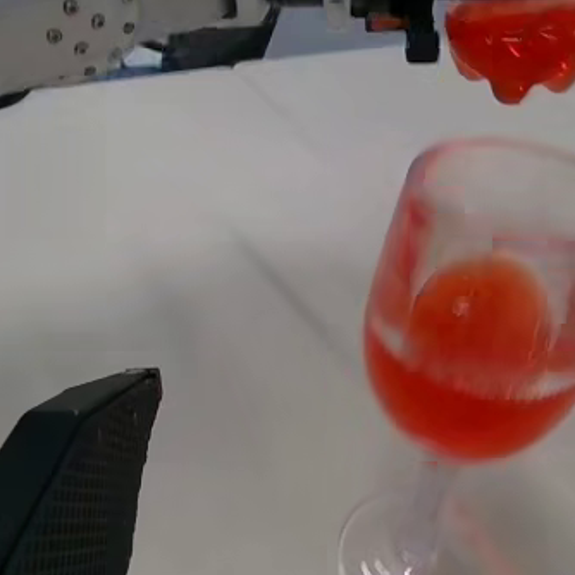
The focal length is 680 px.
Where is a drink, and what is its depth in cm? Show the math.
Position in the image: (467, 383)
Endpoints: (386, 407), (552, 324)
Apparent size = √((552 − 386)² + (407 − 324)²) = 186 px
Real size ≈ 5.2 cm
Depth = focal length × real size ÷ apparent size = 680 × 5.2 ÷ 186 = 19.0 cm
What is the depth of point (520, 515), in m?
0.311
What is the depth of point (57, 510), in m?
0.067
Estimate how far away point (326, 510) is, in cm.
30.9
